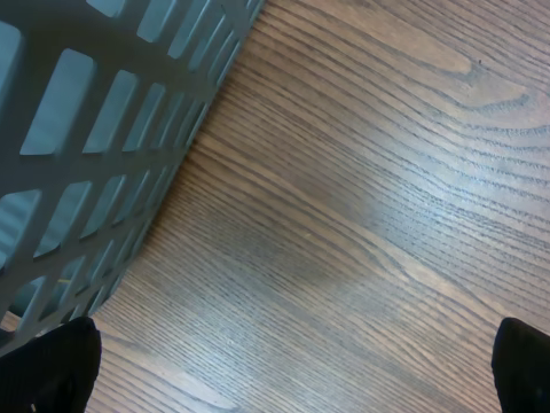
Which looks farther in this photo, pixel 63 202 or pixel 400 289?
pixel 400 289

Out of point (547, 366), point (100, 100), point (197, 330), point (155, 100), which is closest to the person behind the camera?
point (547, 366)

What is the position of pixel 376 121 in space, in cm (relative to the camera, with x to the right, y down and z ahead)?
(6.5, -5.5, 23.6)

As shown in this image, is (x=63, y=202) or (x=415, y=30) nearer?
(x=63, y=202)

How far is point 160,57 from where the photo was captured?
138mm

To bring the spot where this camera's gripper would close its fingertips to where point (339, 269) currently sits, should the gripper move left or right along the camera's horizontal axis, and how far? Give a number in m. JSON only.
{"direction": "right", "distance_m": 0.041}

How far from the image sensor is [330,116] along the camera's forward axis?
240 millimetres

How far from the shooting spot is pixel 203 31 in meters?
0.163

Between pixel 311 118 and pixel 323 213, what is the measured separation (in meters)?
0.063

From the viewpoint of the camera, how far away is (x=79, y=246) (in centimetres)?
15.3

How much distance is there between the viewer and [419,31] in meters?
0.225

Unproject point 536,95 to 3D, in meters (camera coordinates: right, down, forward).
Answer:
(0.161, -0.068, 0.219)

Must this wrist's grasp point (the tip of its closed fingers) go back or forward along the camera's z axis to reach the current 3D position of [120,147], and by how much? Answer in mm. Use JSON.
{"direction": "forward", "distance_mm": 51}

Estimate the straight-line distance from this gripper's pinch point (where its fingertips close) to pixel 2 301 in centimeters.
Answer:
8.9

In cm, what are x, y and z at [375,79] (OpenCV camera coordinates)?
(6.4, -8.0, 23.3)

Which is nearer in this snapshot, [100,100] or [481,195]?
[100,100]

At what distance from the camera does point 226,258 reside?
10.36 inches

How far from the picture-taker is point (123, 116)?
134mm

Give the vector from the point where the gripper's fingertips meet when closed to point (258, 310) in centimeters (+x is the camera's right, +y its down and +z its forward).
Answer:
(-1.5, 4.0, 16.9)

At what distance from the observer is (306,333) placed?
0.857 feet

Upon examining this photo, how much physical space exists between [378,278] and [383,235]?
29mm

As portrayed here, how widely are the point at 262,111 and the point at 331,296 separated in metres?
0.133

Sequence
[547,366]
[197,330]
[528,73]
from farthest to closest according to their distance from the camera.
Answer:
[197,330], [528,73], [547,366]

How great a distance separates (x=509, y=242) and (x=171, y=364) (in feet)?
0.829

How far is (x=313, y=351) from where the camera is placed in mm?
262

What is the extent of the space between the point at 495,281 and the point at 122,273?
0.815 ft
